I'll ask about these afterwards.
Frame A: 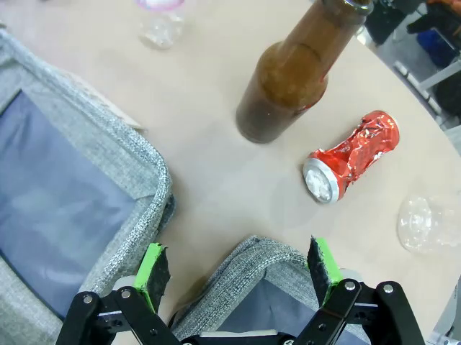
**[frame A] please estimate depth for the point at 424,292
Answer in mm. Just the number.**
292

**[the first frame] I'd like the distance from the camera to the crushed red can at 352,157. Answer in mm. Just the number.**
252

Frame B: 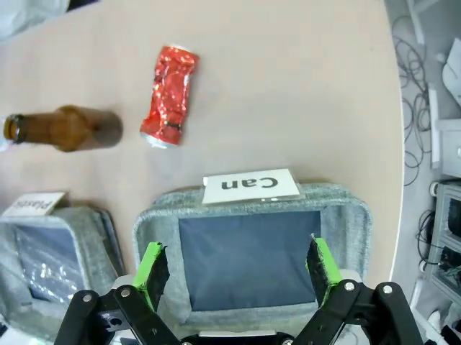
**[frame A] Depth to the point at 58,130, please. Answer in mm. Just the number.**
241

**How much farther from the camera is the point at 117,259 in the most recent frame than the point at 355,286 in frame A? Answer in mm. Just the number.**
272

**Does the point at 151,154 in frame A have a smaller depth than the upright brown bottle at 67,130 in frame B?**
Yes.

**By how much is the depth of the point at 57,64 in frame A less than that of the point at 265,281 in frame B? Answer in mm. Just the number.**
119

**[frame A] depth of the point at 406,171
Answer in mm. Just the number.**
310

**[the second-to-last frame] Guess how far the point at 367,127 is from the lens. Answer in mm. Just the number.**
258

